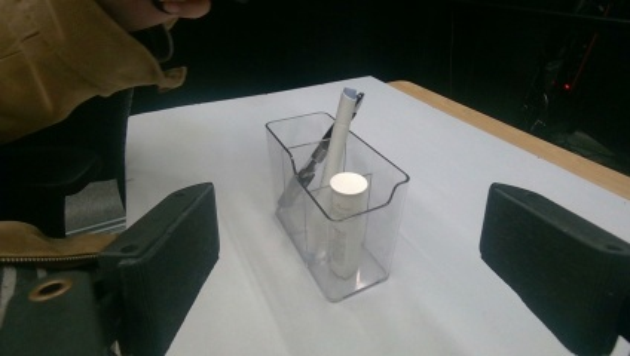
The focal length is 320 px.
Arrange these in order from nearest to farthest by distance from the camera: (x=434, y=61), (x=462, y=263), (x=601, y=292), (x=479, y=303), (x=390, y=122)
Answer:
(x=601, y=292), (x=479, y=303), (x=462, y=263), (x=390, y=122), (x=434, y=61)

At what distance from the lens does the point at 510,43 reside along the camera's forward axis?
1.43 metres

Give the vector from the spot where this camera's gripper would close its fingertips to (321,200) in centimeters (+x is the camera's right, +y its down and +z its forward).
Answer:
(-0.4, 0.8, 12.8)

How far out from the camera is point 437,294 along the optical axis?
257 millimetres

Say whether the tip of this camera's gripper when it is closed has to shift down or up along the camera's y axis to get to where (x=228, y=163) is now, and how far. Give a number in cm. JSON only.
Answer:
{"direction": "up", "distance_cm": 2.8}

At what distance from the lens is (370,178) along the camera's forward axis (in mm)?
255

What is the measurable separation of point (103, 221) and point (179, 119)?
3.338ft

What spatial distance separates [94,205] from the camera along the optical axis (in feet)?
4.48

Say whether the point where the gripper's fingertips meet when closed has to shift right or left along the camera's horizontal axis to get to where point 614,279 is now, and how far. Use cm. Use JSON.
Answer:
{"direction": "right", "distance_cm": 4.7}

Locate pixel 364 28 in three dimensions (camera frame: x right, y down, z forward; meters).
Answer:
(0.180, -0.535, 1.145)

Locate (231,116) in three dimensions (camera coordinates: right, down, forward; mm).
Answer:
(-139, -105, 539)

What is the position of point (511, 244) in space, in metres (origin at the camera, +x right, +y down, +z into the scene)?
(0.050, 0.017, 0.082)

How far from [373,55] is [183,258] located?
128.0 cm

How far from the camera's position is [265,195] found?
36.3cm

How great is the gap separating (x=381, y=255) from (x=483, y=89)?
158.7cm

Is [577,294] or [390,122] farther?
[390,122]

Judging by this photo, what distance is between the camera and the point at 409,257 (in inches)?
11.38

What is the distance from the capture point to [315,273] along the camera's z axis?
256mm

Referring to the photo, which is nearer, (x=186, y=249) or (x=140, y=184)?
(x=186, y=249)

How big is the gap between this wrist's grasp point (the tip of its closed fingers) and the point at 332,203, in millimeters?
125

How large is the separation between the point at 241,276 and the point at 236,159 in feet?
0.64

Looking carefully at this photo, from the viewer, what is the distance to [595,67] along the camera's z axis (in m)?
1.65

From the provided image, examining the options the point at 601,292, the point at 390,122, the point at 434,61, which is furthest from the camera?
the point at 434,61

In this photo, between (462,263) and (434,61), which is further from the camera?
(434,61)

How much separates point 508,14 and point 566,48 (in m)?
0.75

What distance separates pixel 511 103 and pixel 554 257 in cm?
176.7

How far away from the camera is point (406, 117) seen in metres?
0.54
